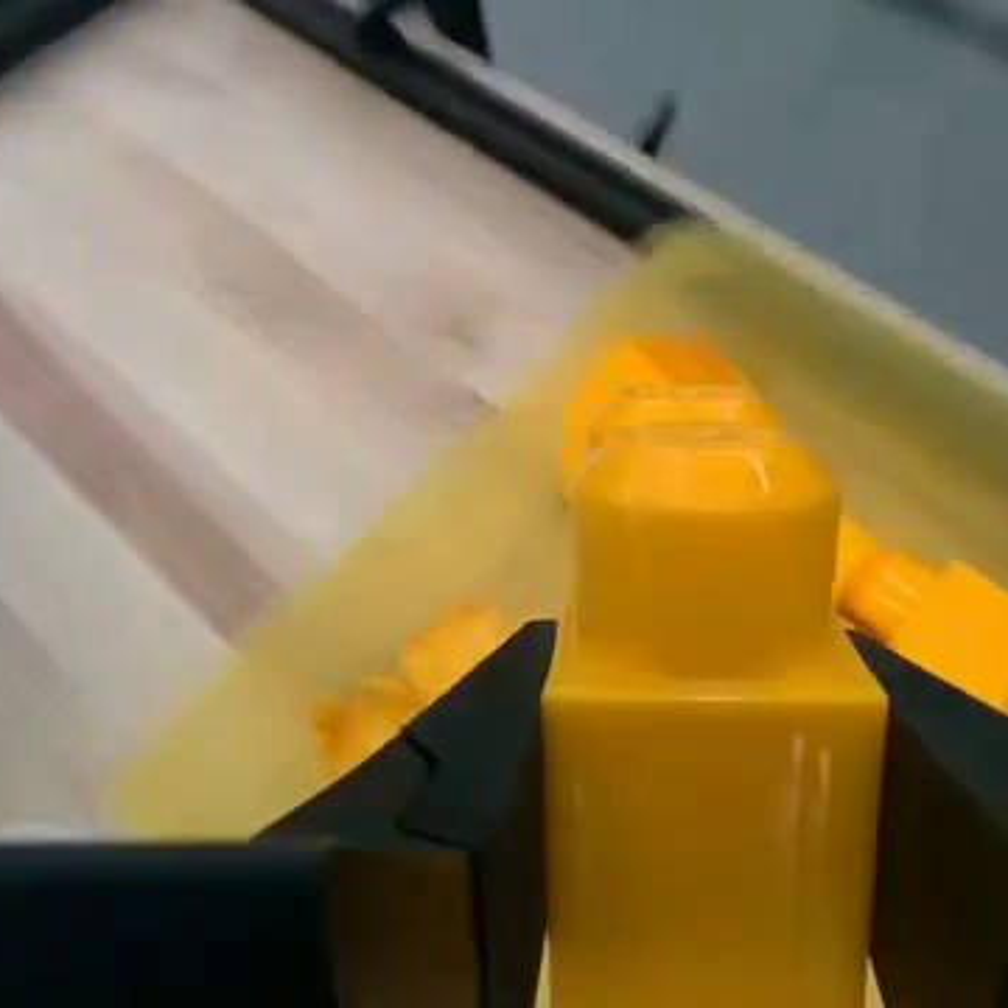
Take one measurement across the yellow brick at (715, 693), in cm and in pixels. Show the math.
Physical span ~ 3.1 cm
Endpoints: (544, 693), (883, 693)
Apparent span = 883 - 544 = 339 px
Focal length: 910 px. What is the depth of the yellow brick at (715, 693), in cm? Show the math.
Depth = focal length * physical span / apparent span = 910 * 3.1 / 339 = 8.3 cm
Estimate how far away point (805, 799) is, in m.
0.083
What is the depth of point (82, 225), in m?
0.414
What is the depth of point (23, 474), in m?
0.354
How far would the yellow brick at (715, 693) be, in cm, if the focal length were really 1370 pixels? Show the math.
Depth = focal length * physical span / apparent span = 1370 * 3.1 / 339 = 12.5 cm
